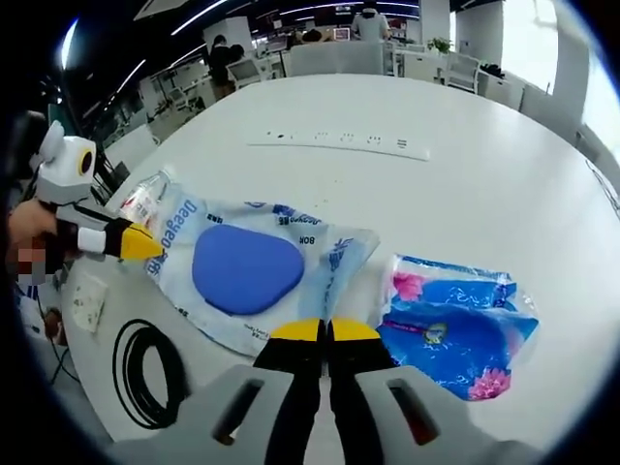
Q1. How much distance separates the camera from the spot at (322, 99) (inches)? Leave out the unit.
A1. 17

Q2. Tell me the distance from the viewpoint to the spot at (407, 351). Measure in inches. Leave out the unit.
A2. 4

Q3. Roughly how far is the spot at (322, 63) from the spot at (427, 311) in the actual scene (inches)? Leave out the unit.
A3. 40

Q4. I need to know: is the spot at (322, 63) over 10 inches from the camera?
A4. yes

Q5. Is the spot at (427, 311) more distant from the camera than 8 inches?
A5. no

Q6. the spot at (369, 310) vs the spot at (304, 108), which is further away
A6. spot at (304, 108)

